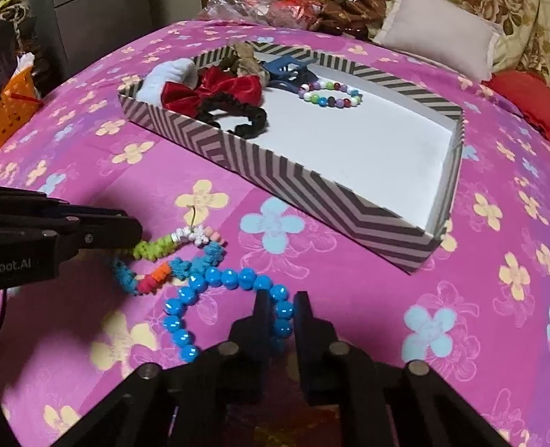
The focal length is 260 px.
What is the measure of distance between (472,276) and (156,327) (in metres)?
0.198

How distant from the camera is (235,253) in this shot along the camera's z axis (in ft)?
0.486

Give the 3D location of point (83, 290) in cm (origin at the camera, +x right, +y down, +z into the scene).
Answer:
(-12.4, 4.2, 13.0)

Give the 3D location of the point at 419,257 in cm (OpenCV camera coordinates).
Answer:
(7.8, 1.8, 12.2)

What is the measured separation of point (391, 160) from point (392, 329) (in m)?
0.142

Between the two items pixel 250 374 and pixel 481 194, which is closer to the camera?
pixel 250 374

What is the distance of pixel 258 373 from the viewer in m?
0.066

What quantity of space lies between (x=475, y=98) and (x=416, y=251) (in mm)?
461

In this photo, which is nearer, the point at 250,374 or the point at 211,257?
the point at 250,374

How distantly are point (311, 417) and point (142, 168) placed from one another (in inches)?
8.53

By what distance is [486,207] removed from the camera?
0.172 m

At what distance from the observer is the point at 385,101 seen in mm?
270

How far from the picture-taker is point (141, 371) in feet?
0.196

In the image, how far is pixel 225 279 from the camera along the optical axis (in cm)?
13.3

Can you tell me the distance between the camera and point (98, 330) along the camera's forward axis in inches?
4.53

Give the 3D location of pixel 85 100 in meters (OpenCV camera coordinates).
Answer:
(-0.341, -0.224, 0.333)

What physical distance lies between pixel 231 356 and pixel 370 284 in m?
0.093

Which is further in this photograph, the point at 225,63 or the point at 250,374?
the point at 225,63

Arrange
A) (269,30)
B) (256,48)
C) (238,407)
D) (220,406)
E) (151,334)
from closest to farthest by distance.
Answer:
(220,406) → (238,407) → (151,334) → (256,48) → (269,30)

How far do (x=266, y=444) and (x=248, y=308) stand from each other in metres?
0.071

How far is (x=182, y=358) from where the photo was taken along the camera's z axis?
0.107m

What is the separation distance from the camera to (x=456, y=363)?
102 mm

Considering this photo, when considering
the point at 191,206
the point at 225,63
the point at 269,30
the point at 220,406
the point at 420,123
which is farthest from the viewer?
the point at 269,30
